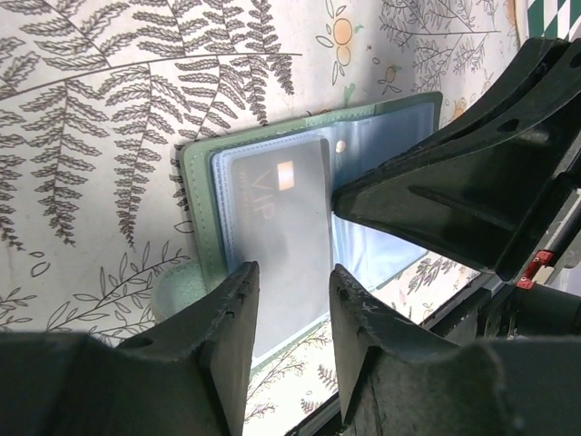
Point column 507, row 327 and point column 131, row 329: which one is nearer to the camera? Reply in plain English.
=> In this photo, of point column 507, row 327 and point column 131, row 329, the one closer to the camera is point column 131, row 329.
What's the distance from my viewpoint to point column 99, row 237? Reply in plain English.
=> The distance between the lens and point column 99, row 237 is 4.7 inches.
Quick one: how much further out is point column 301, row 126 than point column 349, row 280? Reply in plain English.
=> The depth offset of point column 301, row 126 relative to point column 349, row 280 is 1.7 inches.
